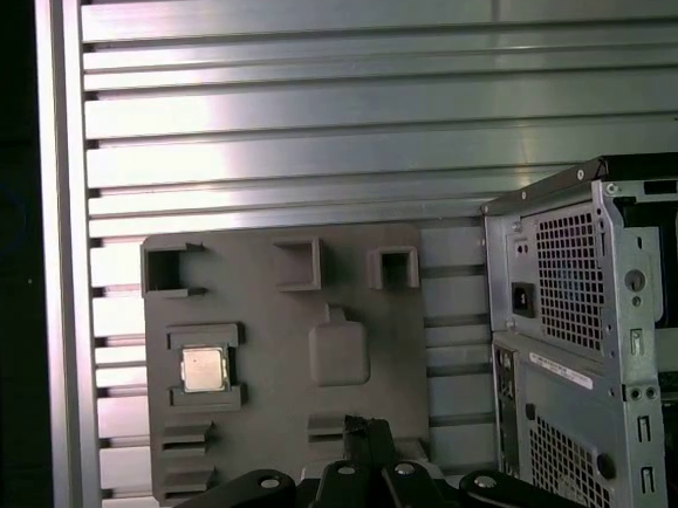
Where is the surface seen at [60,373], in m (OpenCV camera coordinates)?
(-0.222, 0.096, 0.368)

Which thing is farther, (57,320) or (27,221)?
(27,221)

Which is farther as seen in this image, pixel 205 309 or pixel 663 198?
pixel 205 309

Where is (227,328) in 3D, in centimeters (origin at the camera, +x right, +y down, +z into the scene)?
(-8.5, 5.7, 35.3)

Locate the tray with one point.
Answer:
(282, 351)

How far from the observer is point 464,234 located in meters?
0.376

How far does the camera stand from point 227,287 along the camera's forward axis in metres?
0.366

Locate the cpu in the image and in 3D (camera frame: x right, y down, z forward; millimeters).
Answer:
(204,370), at (-101, 88, 349)

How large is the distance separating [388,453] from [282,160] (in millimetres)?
286

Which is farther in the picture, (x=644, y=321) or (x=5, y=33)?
(x=5, y=33)

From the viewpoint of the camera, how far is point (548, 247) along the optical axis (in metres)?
0.295

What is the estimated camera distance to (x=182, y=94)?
0.377 metres

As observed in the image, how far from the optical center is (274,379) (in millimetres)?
364

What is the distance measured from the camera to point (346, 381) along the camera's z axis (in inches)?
8.89

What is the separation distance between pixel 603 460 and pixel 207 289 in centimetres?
28.2

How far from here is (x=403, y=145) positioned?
37.8 cm

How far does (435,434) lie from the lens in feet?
1.214

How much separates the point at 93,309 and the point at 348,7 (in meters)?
0.324

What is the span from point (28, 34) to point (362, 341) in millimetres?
1459
